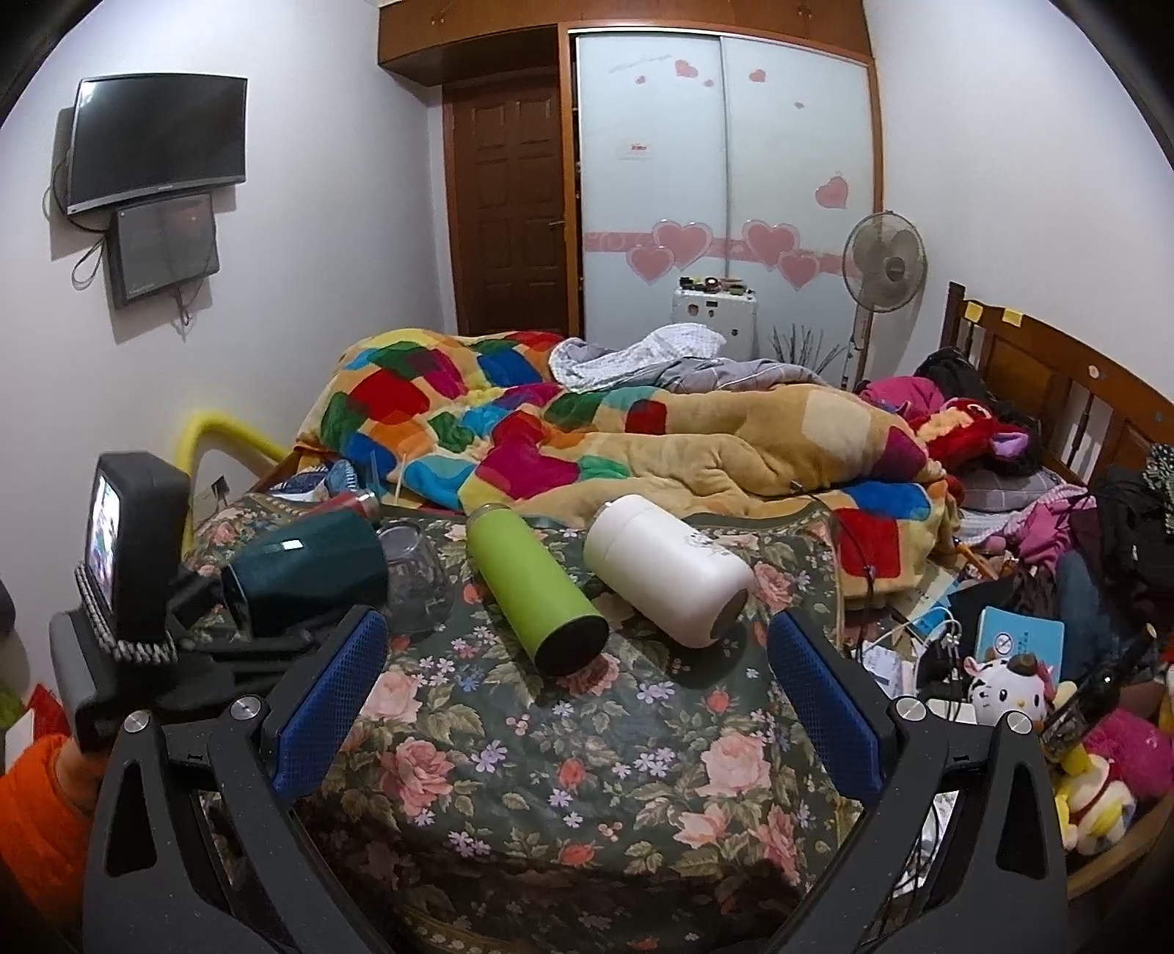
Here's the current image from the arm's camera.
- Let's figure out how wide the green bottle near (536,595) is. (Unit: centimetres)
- 6.1 centimetres.
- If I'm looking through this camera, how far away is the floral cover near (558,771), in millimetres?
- 266 millimetres.
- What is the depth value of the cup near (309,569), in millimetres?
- 191 millimetres.
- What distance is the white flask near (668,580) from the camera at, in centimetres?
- 32.3 centimetres.
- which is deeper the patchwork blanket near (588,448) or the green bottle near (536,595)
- The patchwork blanket.
